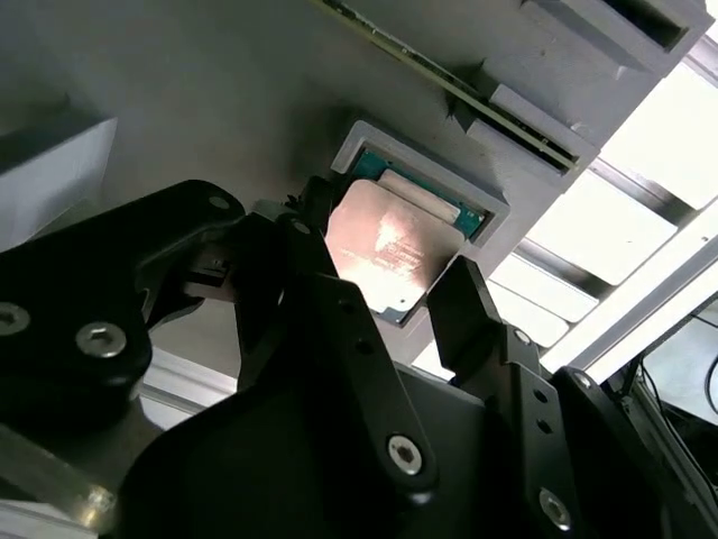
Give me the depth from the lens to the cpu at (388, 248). about 5.8 inches
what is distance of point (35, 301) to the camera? about 2.5 inches
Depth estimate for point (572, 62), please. about 5.1 inches
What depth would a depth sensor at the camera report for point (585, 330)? about 7.6 inches
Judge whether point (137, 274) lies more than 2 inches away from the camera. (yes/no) yes
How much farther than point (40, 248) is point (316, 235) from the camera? about 1.6 inches
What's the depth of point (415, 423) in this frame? about 2.7 inches
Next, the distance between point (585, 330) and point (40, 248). about 7.8 inches
